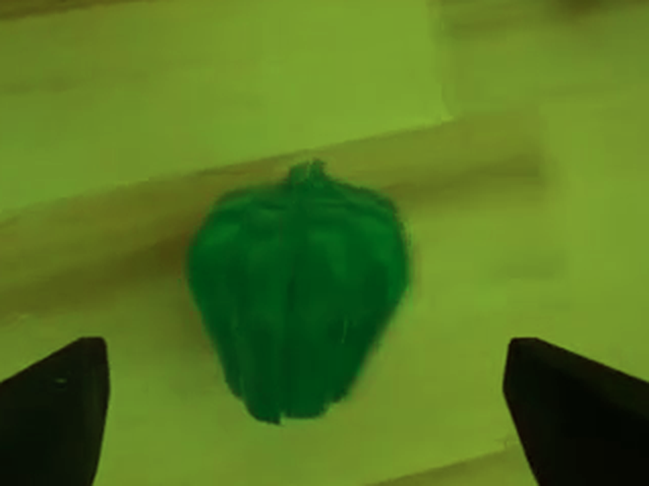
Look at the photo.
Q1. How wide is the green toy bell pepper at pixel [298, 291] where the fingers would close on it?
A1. Approx. 4.6cm.

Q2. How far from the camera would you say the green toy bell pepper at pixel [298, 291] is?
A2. Approx. 13.2cm.

